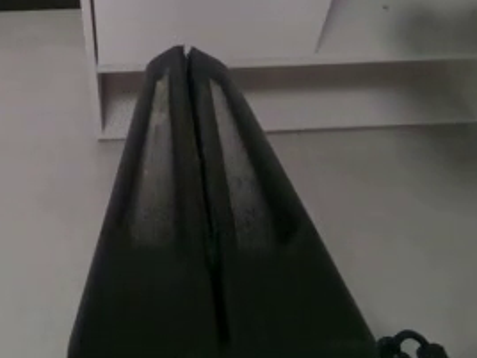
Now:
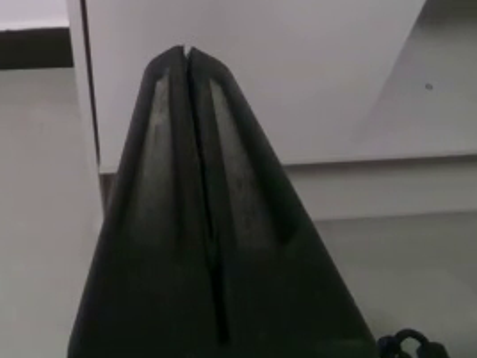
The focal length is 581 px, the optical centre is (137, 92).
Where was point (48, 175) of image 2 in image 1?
[54, 95]
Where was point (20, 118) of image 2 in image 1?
[28, 49]
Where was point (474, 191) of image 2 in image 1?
[427, 108]
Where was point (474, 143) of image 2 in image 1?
[419, 50]
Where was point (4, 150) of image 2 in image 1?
[14, 75]
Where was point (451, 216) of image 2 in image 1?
[407, 129]
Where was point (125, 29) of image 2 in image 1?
out of view
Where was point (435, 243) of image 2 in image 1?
[392, 150]
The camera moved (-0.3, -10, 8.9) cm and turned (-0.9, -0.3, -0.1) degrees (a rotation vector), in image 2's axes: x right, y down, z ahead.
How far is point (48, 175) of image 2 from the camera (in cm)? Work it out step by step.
Same point in image 1: (54, 95)
Lens distortion: small
Corrected for the turn = (54, 95) rotated by (0.9, 0.3, 0.1) degrees = (57, 86)
Parallax in y = 86 - 175 = -89 px
Pixels from centre = 86 - 92 = -6 px
Depth = (focal length * move down - pixels from centre * move ahead) / parallax = (581 * (-10) - (-6) * 8.9) / (-89) = (-5810 - (-53.4)) / (-89) = -5756.6 / (-89) = 64.7 cm
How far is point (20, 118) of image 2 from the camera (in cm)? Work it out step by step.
Same point in image 1: (28, 49)
Lens distortion: small
Corrected for the turn = (28, 49) rotated by (0.9, 0.3, 0.1) degrees = (31, 40)
Parallax in y = 40 - 118 = -78 px
Pixels from centre = 40 - 92 = -52 px
Depth = (focal length * move down - pixels from centre * move ahead) / parallax = (581 * (-10) - (-52) * 8.9) / (-78) = (-5810 - (-462.8)) / (-78) = -5347.2 / (-78) = 68.6 cm
